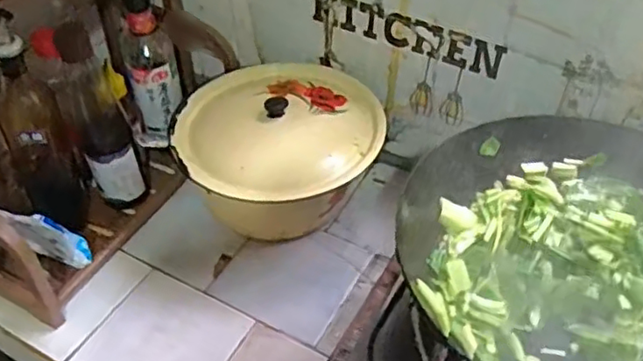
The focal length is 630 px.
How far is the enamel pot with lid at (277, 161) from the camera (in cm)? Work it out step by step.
Edges: (169, 137), (385, 137)
True span ≈ 27.3 cm
Apparent span = 385 - 169 = 216 px
Distance = focal length · true span / apparent span = 630 · 27.3 / 216 = 79.6 cm
